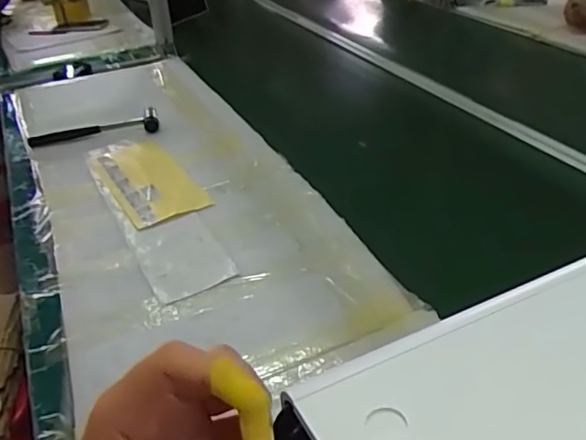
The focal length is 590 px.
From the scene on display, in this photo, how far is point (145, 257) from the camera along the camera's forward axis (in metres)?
0.82

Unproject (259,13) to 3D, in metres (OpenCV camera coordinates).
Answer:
(-0.104, -0.651, 1.854)

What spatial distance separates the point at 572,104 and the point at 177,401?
1556 mm

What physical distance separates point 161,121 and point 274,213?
0.41 m

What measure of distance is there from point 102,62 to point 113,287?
0.94 m

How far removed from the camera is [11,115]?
4.238 ft

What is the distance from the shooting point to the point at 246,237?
0.81 metres

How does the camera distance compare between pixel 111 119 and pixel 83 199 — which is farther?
pixel 111 119

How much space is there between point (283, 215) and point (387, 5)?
1.59m

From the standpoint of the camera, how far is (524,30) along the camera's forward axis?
1.53 m

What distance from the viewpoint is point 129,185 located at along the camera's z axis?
3.184 ft

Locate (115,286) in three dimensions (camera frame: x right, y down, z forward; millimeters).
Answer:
(-227, 85, 753)

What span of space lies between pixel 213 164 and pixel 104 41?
3.051 ft

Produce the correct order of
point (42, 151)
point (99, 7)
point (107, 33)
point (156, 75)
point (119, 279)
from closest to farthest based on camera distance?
point (119, 279) < point (42, 151) < point (156, 75) < point (107, 33) < point (99, 7)

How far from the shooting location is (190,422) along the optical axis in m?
0.28

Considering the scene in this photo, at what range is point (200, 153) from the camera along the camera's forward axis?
106.9 centimetres

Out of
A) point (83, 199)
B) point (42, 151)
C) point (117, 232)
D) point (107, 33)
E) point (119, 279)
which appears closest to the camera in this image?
point (119, 279)

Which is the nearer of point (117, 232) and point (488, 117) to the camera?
point (117, 232)

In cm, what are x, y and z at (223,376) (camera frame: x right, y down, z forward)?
(-2.8, 6.2, 23.3)

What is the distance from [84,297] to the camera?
744mm

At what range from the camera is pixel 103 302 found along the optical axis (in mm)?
737

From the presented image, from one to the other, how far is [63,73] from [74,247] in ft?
2.57

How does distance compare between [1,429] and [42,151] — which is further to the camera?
[42,151]
